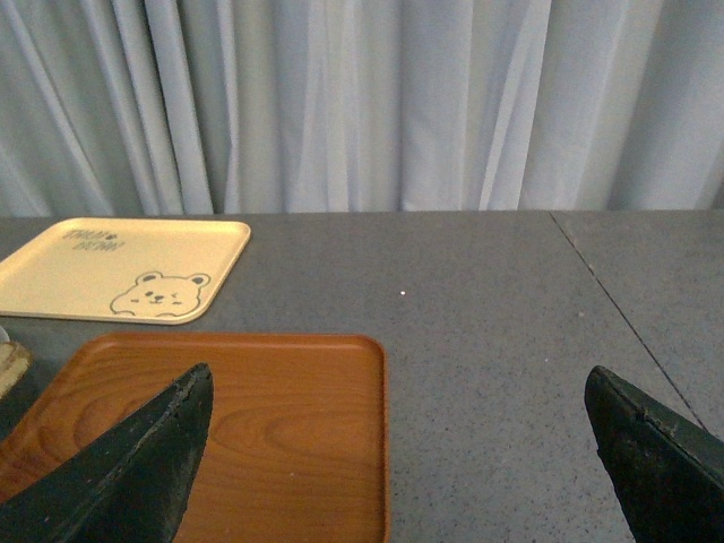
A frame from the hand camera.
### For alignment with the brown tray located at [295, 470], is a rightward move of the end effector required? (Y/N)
N.

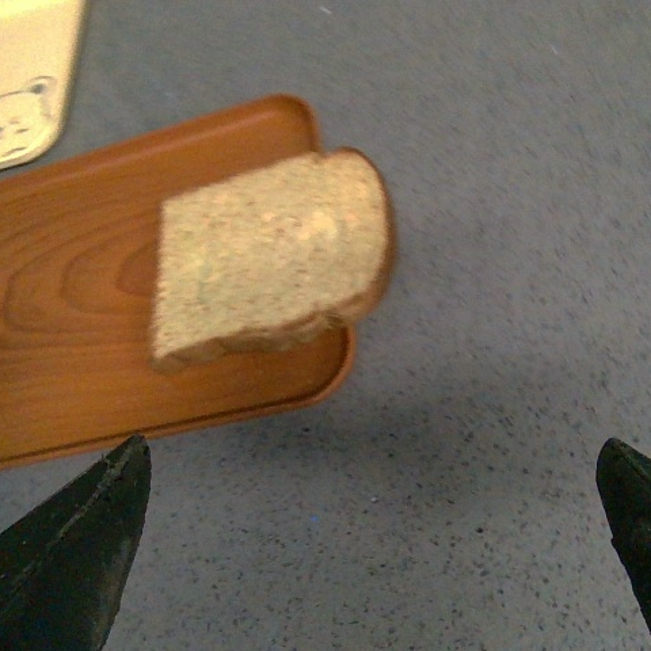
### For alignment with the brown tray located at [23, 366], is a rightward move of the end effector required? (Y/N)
N.

